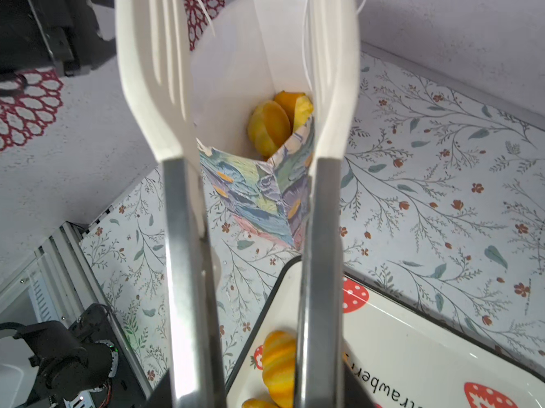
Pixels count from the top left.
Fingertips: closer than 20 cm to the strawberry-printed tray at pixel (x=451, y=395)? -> No
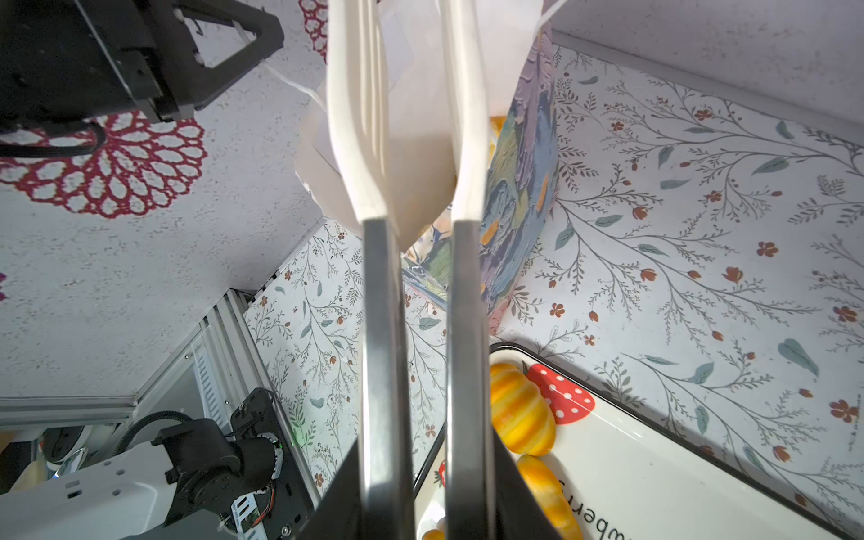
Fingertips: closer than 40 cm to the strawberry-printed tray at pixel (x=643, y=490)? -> Yes
